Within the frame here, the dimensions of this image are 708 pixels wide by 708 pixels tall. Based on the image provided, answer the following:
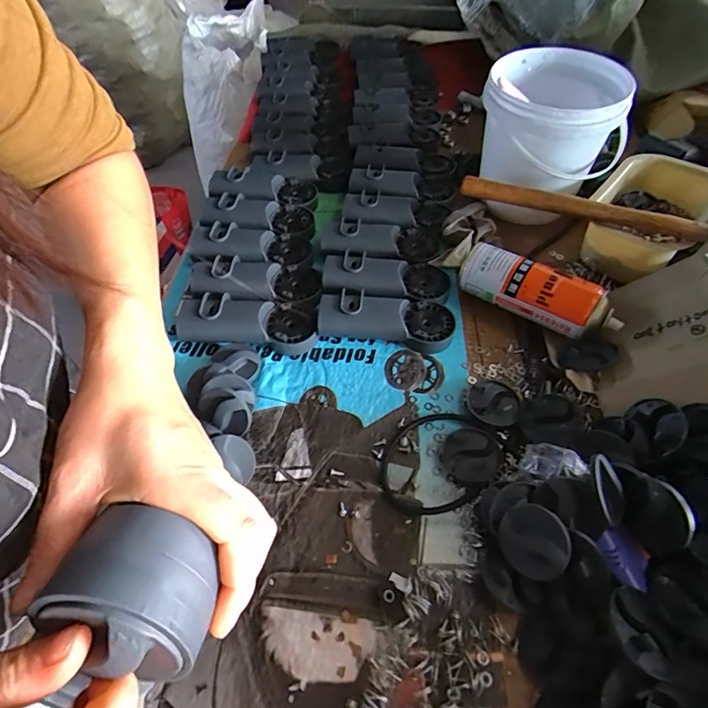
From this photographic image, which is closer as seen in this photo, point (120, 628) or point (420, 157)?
point (120, 628)

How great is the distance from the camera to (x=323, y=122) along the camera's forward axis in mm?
816

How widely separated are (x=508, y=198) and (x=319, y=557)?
1.589ft

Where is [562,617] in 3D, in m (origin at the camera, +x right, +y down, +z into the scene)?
(0.166, 0.210, 0.358)

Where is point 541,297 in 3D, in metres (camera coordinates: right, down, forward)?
(0.216, -0.065, 0.519)

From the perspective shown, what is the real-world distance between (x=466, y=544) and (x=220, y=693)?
235 millimetres

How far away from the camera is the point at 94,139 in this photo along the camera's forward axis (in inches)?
11.00

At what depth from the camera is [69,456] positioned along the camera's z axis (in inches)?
8.01

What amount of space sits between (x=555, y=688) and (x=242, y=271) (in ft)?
1.718

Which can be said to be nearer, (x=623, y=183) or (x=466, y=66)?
(x=623, y=183)

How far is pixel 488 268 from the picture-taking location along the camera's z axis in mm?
554

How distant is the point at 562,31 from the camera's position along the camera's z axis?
0.907m

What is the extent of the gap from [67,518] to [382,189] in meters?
0.595

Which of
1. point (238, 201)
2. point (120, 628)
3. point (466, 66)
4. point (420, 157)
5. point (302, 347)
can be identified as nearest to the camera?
point (120, 628)

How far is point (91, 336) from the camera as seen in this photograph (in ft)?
0.774

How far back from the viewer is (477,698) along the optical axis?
1.144ft

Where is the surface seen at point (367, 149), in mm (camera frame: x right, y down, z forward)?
(23, -339, 747)

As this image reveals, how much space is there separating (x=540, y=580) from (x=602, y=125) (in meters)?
0.543

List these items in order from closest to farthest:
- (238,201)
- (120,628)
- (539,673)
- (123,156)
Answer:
1. (120,628)
2. (123,156)
3. (539,673)
4. (238,201)

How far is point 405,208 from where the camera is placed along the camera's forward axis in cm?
66.0

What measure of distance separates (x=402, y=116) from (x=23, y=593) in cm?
85.4

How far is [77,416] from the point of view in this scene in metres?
0.210
